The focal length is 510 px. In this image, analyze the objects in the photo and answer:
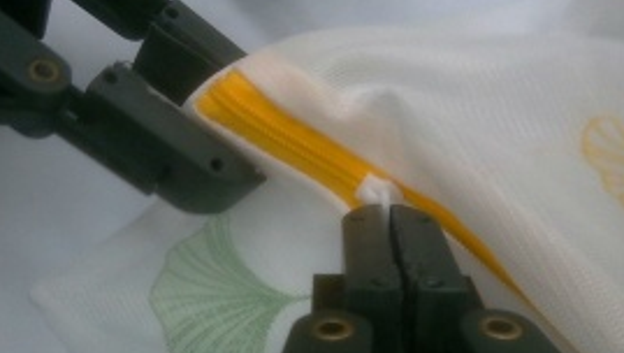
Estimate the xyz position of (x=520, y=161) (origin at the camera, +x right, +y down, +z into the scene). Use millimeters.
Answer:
(57, -4, 134)

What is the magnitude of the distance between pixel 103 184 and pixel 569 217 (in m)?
0.15

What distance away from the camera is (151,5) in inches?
5.00

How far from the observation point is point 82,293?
15.5 cm

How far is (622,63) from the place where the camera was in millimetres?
154

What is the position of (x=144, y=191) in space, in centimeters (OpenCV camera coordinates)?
(-4.0, 0.4, 12.4)

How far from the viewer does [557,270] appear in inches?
3.72

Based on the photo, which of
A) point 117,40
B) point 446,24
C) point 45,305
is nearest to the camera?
point 45,305

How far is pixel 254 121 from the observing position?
9.9cm

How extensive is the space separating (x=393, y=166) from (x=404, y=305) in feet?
0.11

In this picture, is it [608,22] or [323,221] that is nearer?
[323,221]

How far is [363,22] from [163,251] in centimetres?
11.3

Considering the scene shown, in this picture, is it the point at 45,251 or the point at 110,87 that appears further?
the point at 45,251

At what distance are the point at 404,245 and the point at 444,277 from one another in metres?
0.01

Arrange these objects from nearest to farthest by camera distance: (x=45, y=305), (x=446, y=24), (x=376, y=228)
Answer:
1. (x=376, y=228)
2. (x=45, y=305)
3. (x=446, y=24)

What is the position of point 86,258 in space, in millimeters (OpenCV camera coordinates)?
(-71, 26, 161)

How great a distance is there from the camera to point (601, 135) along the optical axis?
0.462 ft

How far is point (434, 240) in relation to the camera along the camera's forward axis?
0.08 metres

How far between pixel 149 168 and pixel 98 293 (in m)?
0.06

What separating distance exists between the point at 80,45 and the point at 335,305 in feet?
0.63

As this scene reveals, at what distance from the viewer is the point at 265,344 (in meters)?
0.12

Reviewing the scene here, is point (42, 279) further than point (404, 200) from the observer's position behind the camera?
Yes

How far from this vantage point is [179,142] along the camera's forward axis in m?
0.12
